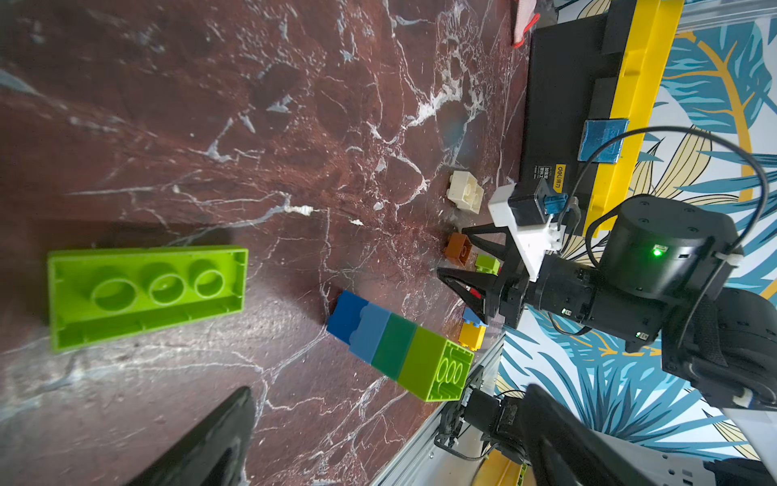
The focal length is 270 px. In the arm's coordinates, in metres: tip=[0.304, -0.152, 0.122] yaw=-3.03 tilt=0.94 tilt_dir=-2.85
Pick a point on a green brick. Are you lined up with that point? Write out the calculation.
Green brick: pixel (435, 370)
Going straight down, the gripper lands at: (240, 300)
Gap right in the picture: about 0.047 m
Gap up in the picture: about -0.027 m
Picture right, in the arm's axes = (cos(yaw), sin(yaw)) = (cos(-3.03), sin(-3.03)) = (-0.994, -0.111)
Picture up, in the arm's axes = (-sin(yaw), cos(yaw)) = (0.111, -0.994)
Move = gap right * picture right + gap up * picture up = 0.047 * (-0.994, -0.111) + (-0.027) * (0.111, -0.994) = (-0.050, 0.022) m
Goal = tip + move = (0.304, -0.152) + (-0.050, 0.022) = (0.254, -0.130) m
Distance to move = sqrt((-0.050)^2 + 0.022^2) = 0.055 m
Lined up (within 0.02 m)? 0.055 >= 0.02, so no
